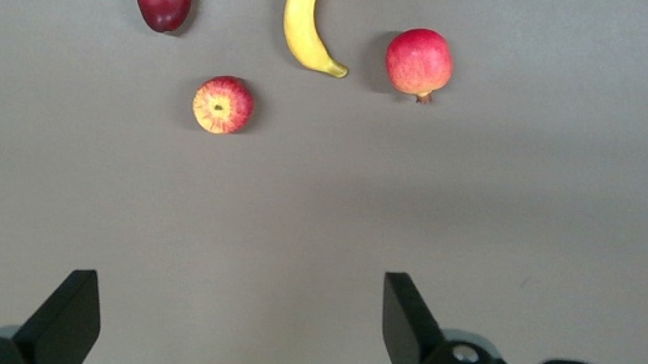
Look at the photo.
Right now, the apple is 41.2 centimetres from the gripper tips.
